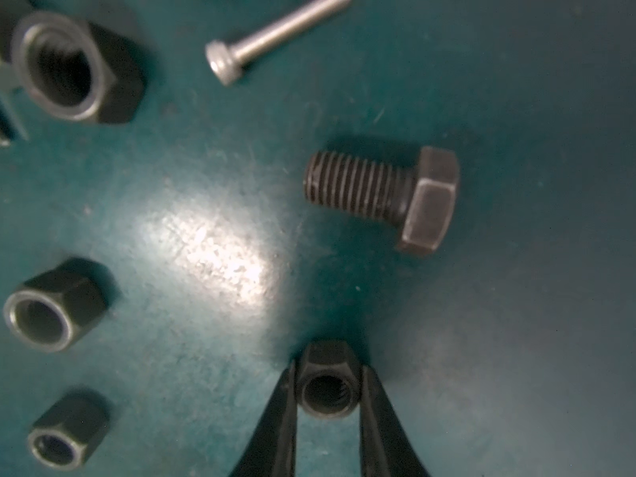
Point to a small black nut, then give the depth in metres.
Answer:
(328, 386), 0.091 metres

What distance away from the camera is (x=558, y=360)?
0.087 meters

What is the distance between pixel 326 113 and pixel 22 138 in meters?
0.090

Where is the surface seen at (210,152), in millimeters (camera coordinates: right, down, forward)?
(-30, -23, 76)

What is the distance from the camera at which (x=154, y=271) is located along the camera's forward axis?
0.295 feet

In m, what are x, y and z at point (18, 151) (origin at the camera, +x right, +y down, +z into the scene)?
(-0.089, -0.024, 0.082)

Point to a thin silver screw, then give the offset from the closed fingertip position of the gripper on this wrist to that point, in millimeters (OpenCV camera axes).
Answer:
(263,37), offset (-14, -92, -33)

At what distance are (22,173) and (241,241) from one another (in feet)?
0.229

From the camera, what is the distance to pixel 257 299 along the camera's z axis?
0.090 metres

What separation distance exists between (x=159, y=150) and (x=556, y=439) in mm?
162

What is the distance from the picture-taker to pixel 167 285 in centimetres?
9.1

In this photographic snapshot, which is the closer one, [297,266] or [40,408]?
[297,266]

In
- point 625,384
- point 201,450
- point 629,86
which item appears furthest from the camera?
point 201,450

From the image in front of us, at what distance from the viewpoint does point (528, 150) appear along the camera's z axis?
0.068m

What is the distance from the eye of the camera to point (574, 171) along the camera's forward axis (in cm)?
6.9

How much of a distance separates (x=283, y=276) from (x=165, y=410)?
75 mm

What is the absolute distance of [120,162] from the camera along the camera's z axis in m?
0.080

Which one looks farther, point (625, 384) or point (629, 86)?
point (625, 384)

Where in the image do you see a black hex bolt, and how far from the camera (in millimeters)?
(383,198), 61 millimeters

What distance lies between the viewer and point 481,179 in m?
0.071
